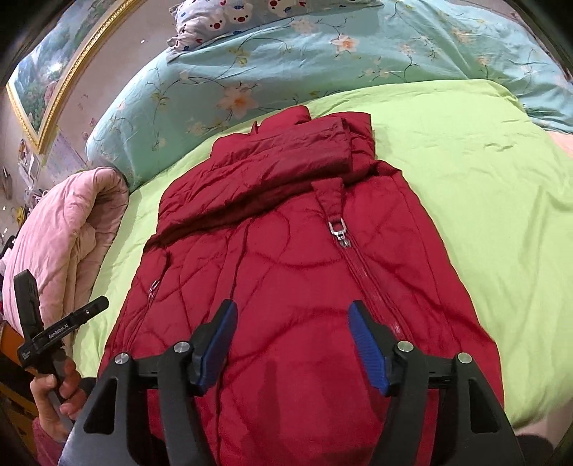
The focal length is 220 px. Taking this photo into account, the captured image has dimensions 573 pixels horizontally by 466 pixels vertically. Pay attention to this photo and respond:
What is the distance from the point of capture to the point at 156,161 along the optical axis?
61.4 centimetres

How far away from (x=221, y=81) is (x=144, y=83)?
0.263 meters

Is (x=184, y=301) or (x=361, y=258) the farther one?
(x=184, y=301)

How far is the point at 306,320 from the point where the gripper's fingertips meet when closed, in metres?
0.052

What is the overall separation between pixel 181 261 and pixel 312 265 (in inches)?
9.02

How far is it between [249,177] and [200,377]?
0.906 feet

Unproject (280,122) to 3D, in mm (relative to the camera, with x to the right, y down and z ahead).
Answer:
(-21, -268, 431)

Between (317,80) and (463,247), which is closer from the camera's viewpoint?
(463,247)

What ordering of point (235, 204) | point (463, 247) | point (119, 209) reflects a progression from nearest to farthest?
point (463, 247), point (235, 204), point (119, 209)

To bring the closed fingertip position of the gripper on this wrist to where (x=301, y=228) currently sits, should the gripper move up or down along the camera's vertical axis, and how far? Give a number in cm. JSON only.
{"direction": "up", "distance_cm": 5.5}

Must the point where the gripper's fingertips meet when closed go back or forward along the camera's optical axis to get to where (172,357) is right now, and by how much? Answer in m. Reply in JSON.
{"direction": "back", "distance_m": 0.063}

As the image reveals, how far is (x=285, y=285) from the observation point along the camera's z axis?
0.206 meters

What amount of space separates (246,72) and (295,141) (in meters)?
0.327

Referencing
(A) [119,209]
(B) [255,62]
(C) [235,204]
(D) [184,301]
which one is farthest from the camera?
(A) [119,209]

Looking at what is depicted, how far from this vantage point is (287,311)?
18.6 centimetres

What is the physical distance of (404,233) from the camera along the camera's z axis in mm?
182

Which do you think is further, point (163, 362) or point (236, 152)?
point (236, 152)

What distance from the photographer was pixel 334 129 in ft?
0.909

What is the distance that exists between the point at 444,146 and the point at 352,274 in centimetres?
27.8

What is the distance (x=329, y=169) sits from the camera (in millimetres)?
257

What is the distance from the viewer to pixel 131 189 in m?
0.696

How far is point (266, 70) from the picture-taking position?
16.45 inches

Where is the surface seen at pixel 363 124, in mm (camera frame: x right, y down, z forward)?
(119, -198, 308)

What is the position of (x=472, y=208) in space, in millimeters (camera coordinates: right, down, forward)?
(213, -43, 190)

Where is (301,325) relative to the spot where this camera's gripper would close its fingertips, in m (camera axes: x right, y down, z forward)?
(0.008, 0.029, 0.042)

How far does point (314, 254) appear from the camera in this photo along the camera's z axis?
217mm

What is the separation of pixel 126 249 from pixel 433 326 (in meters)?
0.706
